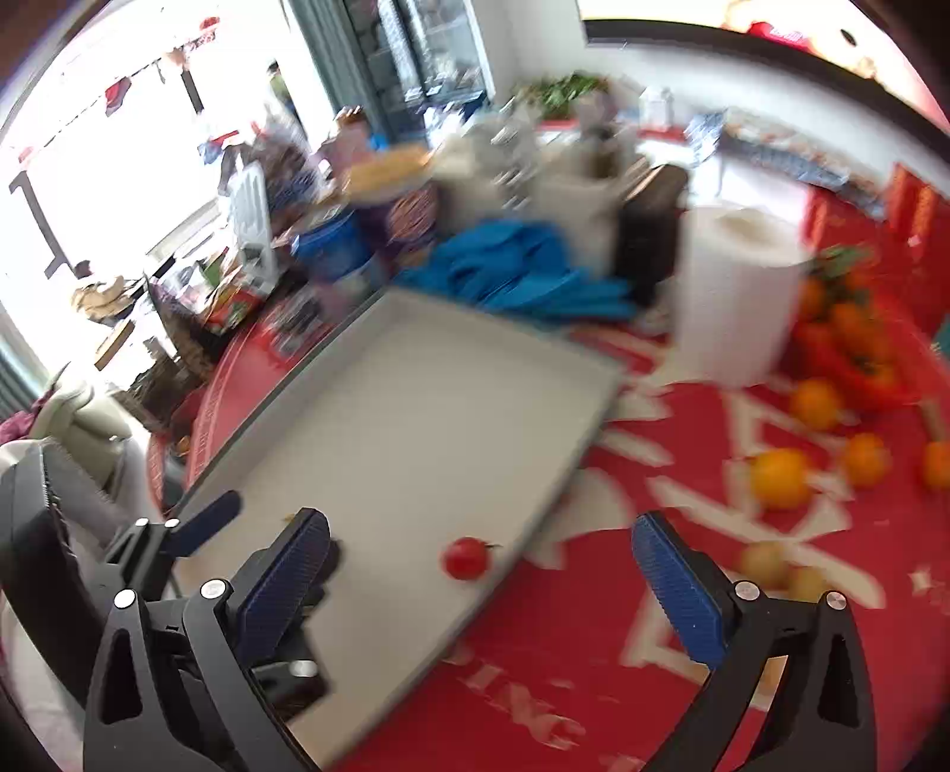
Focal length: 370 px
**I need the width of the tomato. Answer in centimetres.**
around 2.4 cm

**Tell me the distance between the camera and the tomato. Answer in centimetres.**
around 16.2 cm

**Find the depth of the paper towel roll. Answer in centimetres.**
around 15.9 cm

